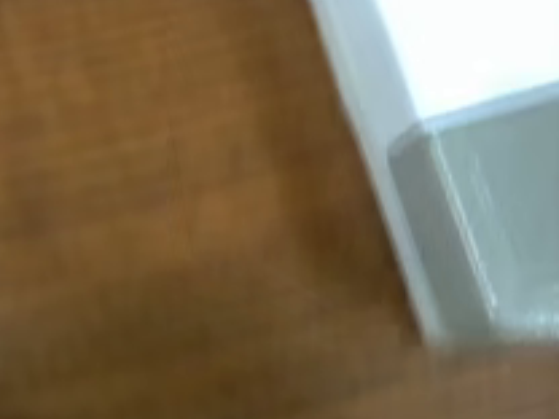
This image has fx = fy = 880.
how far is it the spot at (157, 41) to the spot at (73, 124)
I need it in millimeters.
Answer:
19mm
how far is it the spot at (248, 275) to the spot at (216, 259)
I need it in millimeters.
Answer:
5mm
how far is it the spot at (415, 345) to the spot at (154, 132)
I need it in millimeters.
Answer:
51mm
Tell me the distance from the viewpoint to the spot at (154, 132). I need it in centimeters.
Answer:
13.5cm
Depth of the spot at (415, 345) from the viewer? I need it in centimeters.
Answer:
13.6cm
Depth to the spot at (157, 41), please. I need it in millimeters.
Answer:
138mm
